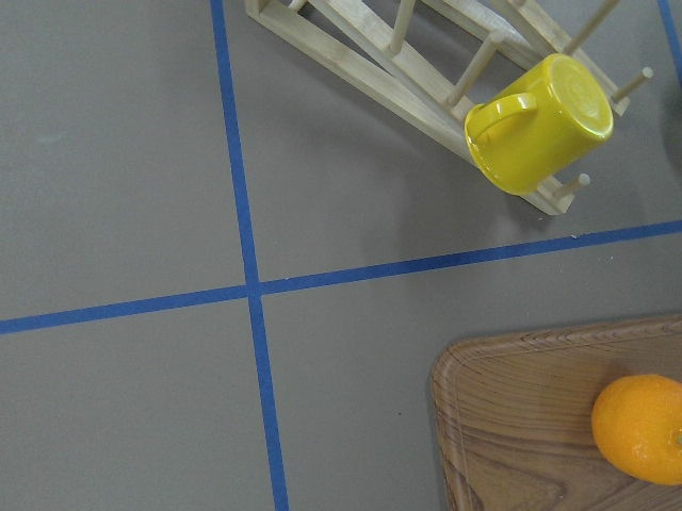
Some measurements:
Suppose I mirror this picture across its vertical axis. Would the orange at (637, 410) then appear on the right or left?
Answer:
left
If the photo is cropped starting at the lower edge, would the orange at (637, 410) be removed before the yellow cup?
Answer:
yes
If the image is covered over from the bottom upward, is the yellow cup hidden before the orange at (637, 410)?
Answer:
no
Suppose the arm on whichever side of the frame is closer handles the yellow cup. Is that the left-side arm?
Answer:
no
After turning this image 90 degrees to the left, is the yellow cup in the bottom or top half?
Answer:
top
